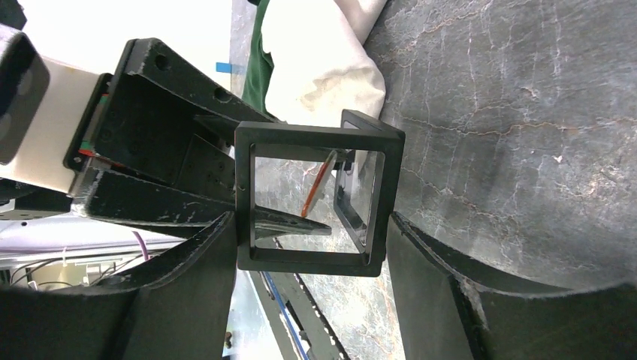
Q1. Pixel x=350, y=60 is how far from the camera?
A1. 20.8cm.

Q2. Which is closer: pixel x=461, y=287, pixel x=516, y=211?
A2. Pixel x=461, y=287.

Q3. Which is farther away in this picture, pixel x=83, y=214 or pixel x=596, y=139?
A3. Pixel x=83, y=214.

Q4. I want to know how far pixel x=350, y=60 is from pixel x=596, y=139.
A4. 13.9cm.

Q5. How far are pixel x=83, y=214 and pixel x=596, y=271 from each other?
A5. 19.2cm.

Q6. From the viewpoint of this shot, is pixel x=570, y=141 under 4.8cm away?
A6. No.

